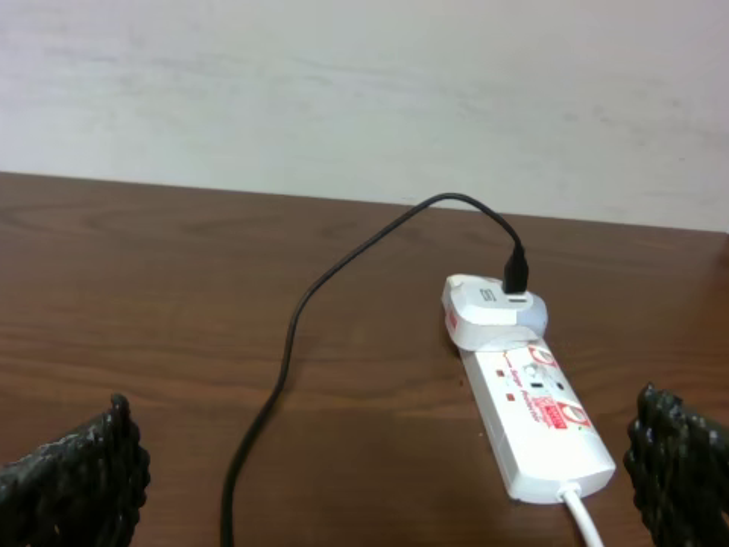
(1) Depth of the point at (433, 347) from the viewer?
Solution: The point at (433, 347) sits about 38.3 centimetres away.
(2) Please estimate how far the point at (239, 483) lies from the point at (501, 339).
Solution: Around 19.0 centimetres, point to point.
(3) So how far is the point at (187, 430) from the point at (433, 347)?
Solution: Approximately 18.5 centimetres.
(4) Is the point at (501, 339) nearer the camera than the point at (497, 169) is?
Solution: Yep
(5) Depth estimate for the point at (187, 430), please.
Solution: Its depth is about 29.5 centimetres.
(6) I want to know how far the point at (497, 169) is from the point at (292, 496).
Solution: They're about 46.9 centimetres apart.
